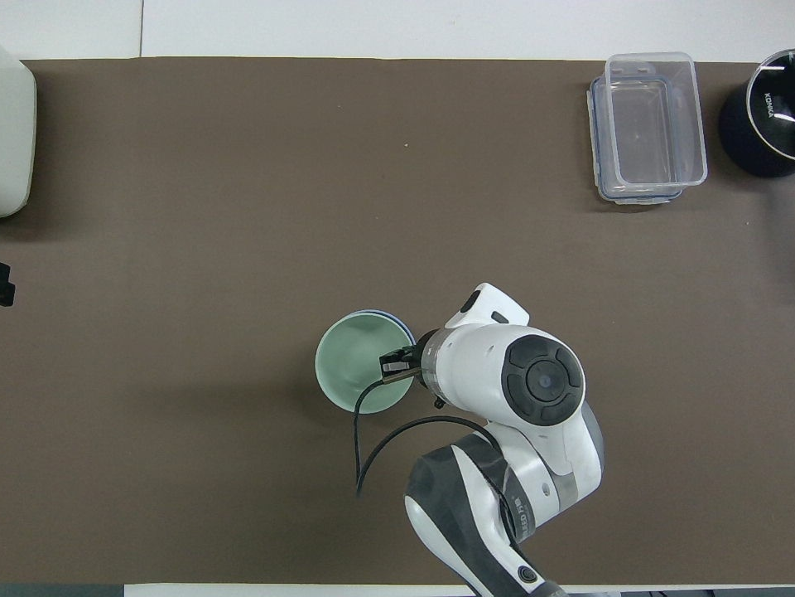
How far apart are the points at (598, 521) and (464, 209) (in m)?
0.499
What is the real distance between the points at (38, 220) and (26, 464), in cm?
36.6
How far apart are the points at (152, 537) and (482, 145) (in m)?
0.762
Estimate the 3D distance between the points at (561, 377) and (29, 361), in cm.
77.8
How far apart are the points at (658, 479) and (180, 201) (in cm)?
82.8
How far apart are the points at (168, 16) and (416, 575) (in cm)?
93.9
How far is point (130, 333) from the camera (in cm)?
84.8
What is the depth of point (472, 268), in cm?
86.6
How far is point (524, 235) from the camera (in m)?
0.874
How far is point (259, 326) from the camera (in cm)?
85.3
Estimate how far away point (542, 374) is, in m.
0.441
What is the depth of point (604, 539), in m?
0.818
